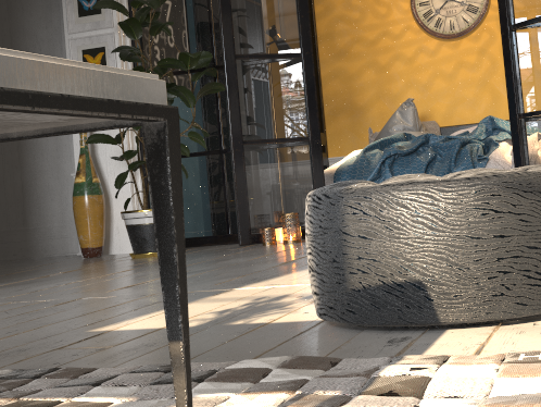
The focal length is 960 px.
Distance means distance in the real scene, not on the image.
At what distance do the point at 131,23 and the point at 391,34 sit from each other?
343 cm

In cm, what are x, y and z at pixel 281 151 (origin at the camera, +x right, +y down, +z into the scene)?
(8, -34, 626)

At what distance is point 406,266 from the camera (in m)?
2.13

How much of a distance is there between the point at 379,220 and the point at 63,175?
18.0ft

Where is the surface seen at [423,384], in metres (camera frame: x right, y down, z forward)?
(0.24, 0.29, 1.53)

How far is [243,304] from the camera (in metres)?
3.05

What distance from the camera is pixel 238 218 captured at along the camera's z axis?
611cm

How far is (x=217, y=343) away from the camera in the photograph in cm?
231

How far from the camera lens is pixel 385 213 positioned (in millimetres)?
2155

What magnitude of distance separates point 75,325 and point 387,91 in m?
6.36

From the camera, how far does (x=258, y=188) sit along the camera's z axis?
6.19 metres

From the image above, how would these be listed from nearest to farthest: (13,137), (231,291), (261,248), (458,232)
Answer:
(13,137)
(458,232)
(231,291)
(261,248)

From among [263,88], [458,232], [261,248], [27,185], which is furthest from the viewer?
[27,185]

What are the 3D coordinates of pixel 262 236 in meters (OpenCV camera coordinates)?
(-0.05, 0.20, 6.07)

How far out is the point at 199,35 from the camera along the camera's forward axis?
666 cm

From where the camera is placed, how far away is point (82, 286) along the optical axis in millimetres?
4333

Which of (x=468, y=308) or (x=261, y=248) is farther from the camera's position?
(x=261, y=248)

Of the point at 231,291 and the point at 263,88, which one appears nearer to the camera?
the point at 231,291

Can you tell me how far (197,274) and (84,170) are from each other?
2.43 meters

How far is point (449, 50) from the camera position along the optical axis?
868 centimetres

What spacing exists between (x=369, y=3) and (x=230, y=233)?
3319 mm

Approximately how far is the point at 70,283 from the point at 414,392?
327 cm

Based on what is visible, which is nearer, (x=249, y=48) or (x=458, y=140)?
(x=249, y=48)
